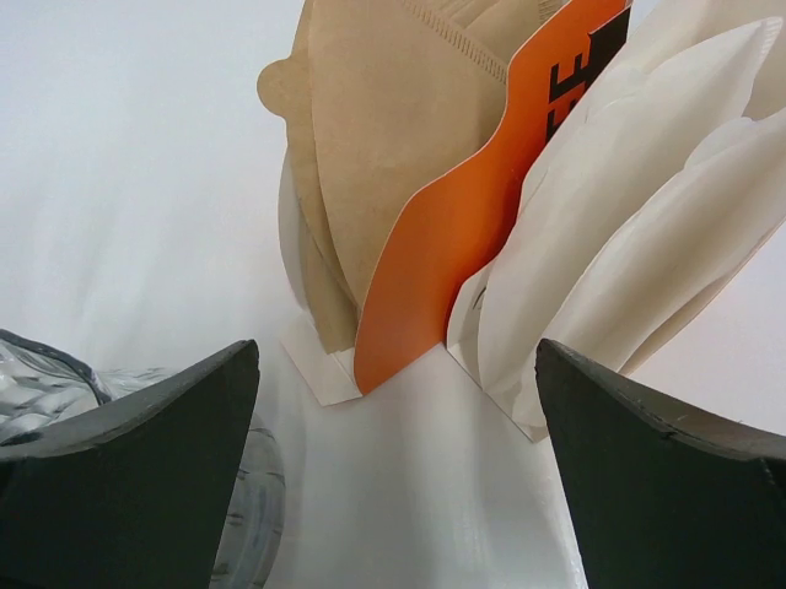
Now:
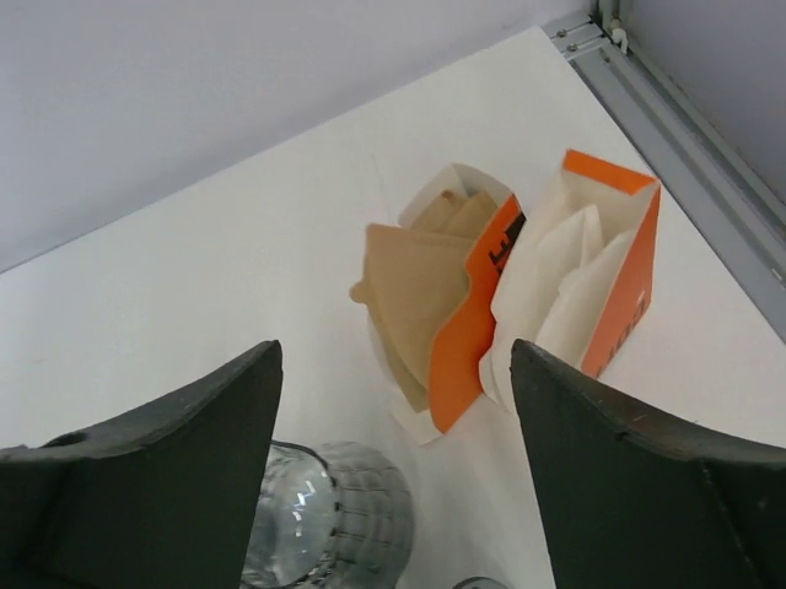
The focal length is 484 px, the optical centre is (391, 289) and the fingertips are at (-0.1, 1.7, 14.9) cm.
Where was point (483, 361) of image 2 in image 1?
[469, 285]
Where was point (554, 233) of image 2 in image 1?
[684, 59]
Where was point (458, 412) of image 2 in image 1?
[395, 367]
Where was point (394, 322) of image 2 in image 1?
[336, 153]
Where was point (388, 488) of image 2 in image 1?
[247, 468]
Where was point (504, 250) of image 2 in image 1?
[575, 76]
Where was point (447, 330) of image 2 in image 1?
[431, 199]
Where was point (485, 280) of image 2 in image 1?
[527, 122]
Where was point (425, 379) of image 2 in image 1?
[361, 287]
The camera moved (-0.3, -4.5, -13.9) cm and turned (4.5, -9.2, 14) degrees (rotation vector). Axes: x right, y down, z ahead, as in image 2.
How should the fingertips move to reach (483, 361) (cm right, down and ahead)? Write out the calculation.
Match in image 1: (469, 285)
Lens distortion: small
Without the rotation = (469, 285) rotated by (-4.5, 9.2, -14) degrees = (552, 294)
Disparity in x = 552 - 483 = 69 px
Pixels from centre = 552 - 391 = 161 px
Depth = (focal length * move right - pixels from centre * move ahead) / disparity = (484 * (-0.3) - 161 * (-13.9)) / 69 = (-145.2 - (-2237.9)) / 69 = 2092.7 / 69 = 30.3 cm
Right of the camera = (x - centre x) * depth / focal length = (483 - 391) * 30.3 / 484 = 5.8 cm
Down from the camera = (y - centre y) * depth / focal length = (361 - 289) * 30.3 / 484 = 4.5 cm
Offset = (right, down, depth) - fingertips = (5.8, 4.5, 30.3) - (-0.1, 1.7, 14.9) = (5.9, 2.8, 15.4) cm
Between the fingers? no
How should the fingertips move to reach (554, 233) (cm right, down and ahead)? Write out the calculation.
Match in image 1: (684, 59)
Lens distortion: small
Without the rotation = (684, 59) rotated by (-4.5, 9.2, -14) degrees = (718, 5)
Disparity in y = 5 - 233 = -228 px
Pixels from centre = 5 - 289 = -284 px
Depth = (focal length * move down - pixels from centre * move ahead) / disparity = (484 * (-4.5) - (-284) * (-13.9)) / (-228) = (-2178 - 3947.6) / (-228) = -6125.6 / (-228) = 26.9 cm
Right of the camera = (x - centre x) * depth / focal length = (554 - 391) * 26.9 / 484 = 9.1 cm
Down from the camera = (y - centre y) * depth / focal length = (233 - 289) * 26.9 / 484 = -3.1 cm
Offset = (right, down, depth) - fingertips = (9.1, -3.1, 26.9) - (-0.1, 1.7, 14.9) = (9.2, -4.8, 12.0) cm
Between the fingers? no
